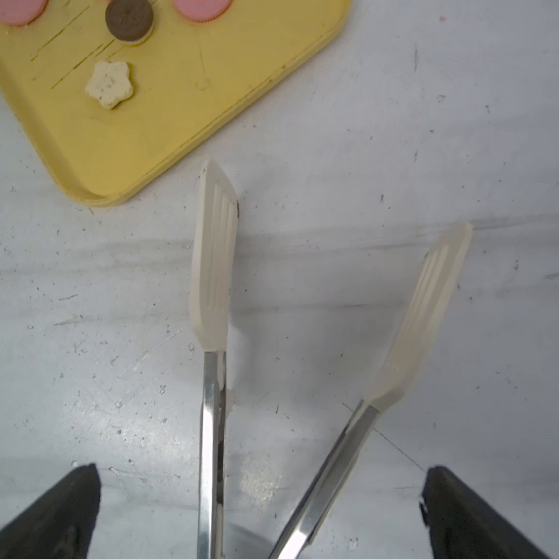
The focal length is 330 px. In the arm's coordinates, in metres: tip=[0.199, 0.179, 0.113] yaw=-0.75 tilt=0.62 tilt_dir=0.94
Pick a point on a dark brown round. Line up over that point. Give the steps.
Dark brown round: at (127, 23)
Going straight down, the gripper lands at: (276, 416)
Offset right in the image ~ -0.098 m
Offset up in the image ~ 0.236 m
Image right, in the arm's axes = (cos(yaw), sin(yaw)) = (cos(-0.75), sin(-0.75)) = (0.732, -0.682)
Image up, in the arm's axes = (-sin(yaw), cos(yaw)) = (0.682, 0.732)
Move = offset right * image right + offset up * image up = -0.098 * (0.732, -0.682) + 0.236 * (0.682, 0.732) = (0.089, 0.240) m
New position = tip + move = (0.199, 0.179) + (0.089, 0.240) = (0.288, 0.419) m
Distance to move = sqrt(0.089**2 + 0.240**2) = 0.256 m
Lined up before moving (within 0.02 m)? 0.256 >= 0.02, so no
